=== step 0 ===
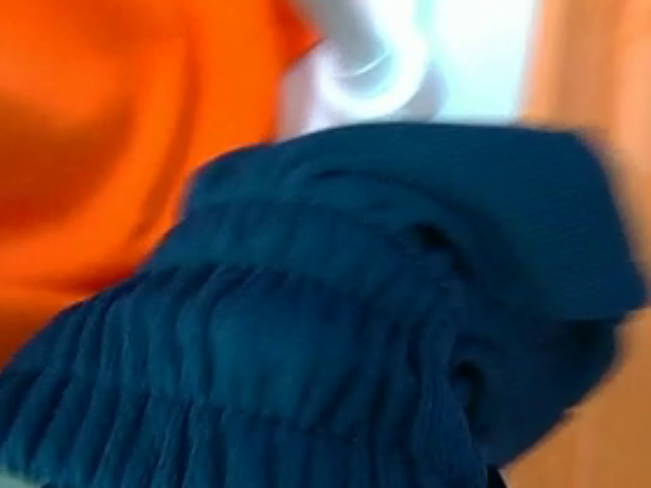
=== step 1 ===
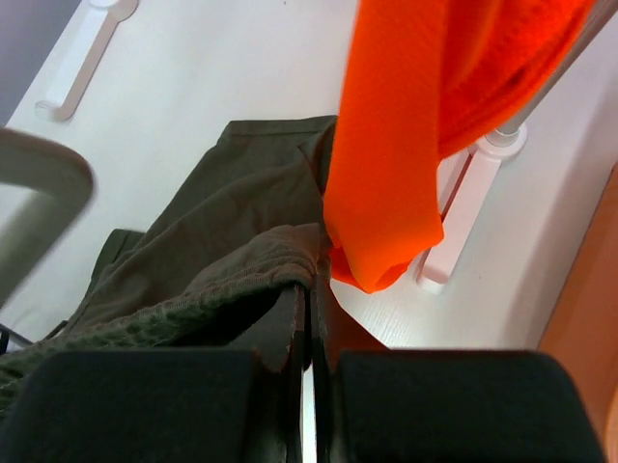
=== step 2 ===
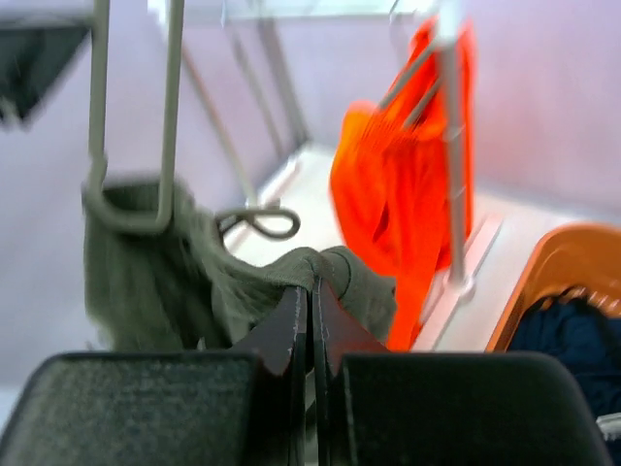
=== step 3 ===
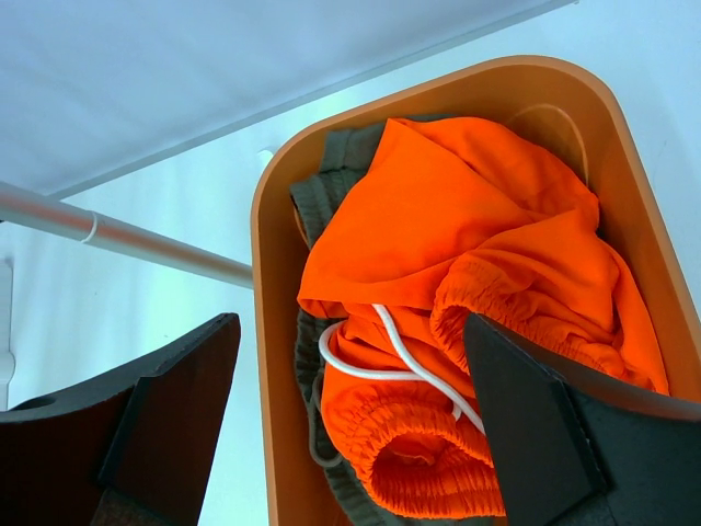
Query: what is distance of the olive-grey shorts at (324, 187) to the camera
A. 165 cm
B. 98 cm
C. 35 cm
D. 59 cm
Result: C.
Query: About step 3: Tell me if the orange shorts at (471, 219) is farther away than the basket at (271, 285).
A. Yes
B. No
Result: B.
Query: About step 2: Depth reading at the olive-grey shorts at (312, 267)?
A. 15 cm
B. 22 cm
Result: A.
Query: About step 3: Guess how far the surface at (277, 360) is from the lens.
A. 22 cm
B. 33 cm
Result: B.
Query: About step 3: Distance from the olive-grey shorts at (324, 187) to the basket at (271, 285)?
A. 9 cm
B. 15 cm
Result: A.
